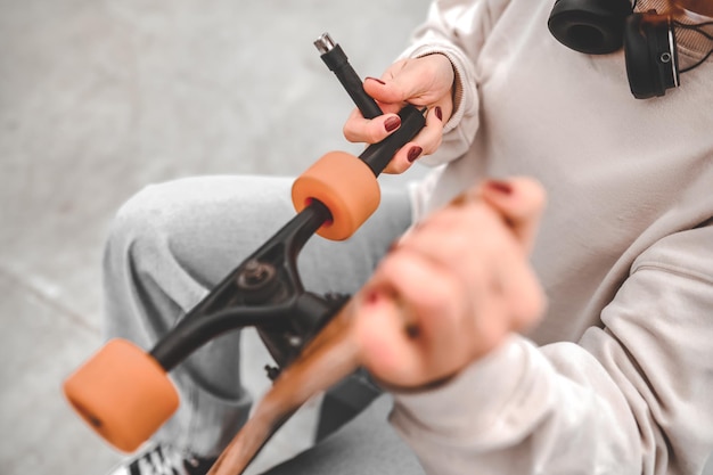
**Question:** Whats the length of the headphone ear cup at (x=650, y=55)
[1] 0.8 inches [2] 1.5 inches [3] 3.0 inches
**Answer:** 3

**Question:** Distance of the headphone ear cup at (x=650, y=55) from the lens?
[1] 66.0 inches [2] 32.7 inches
**Answer:** 2

